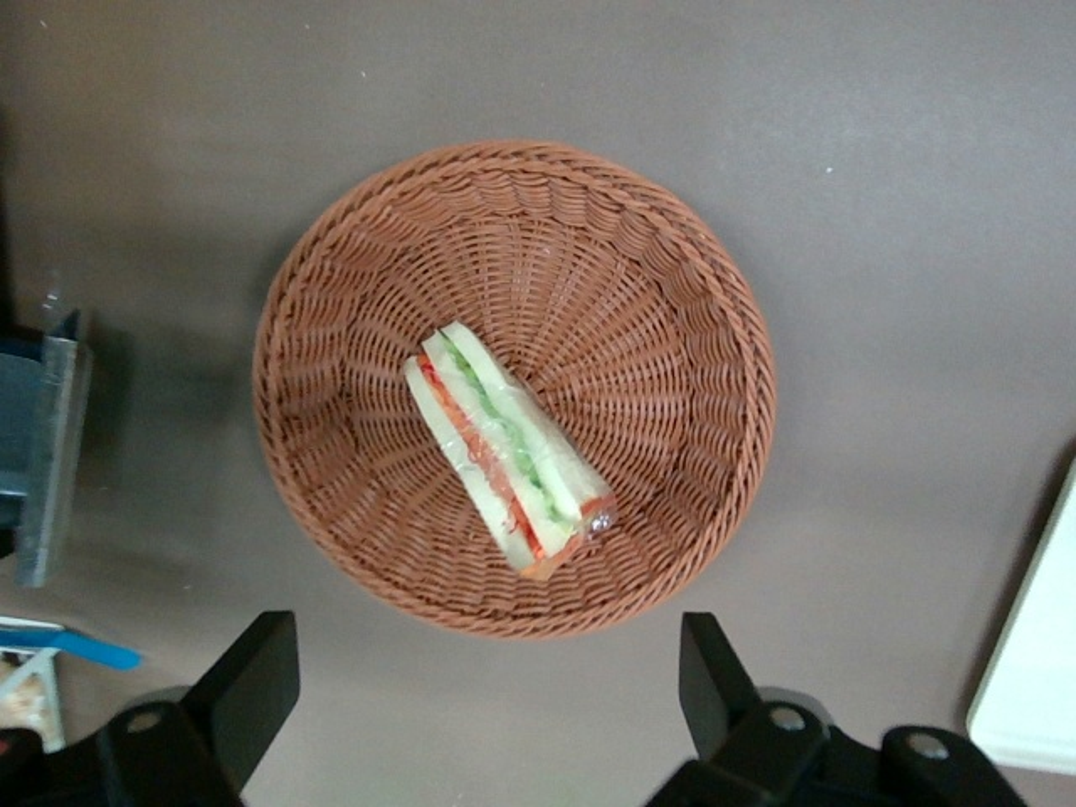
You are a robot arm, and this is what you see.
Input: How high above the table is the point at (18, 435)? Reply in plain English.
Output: It's 2.8 inches up.
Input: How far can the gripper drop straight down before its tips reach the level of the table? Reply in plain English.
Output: The drop is 10.3 inches.
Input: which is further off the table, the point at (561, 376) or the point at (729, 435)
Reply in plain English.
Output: The point at (729, 435) is higher.
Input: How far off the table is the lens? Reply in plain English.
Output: The camera is at 15.7 inches.
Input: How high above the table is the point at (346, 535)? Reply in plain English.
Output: Its height is 1.7 inches.
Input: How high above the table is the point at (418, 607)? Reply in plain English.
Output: It's 2.2 inches up.
